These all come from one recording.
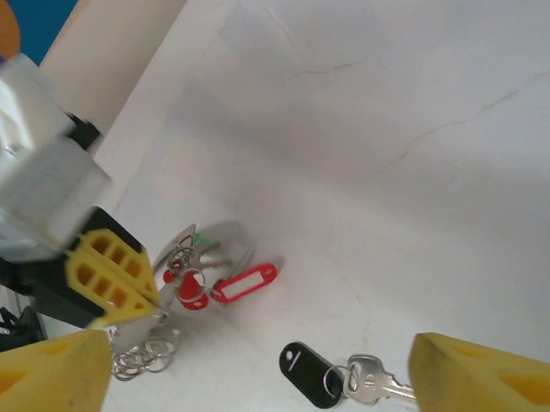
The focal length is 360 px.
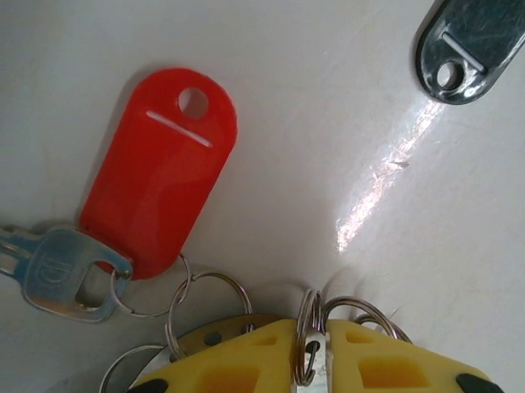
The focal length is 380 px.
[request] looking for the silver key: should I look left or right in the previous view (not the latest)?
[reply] right
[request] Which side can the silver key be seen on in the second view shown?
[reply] left
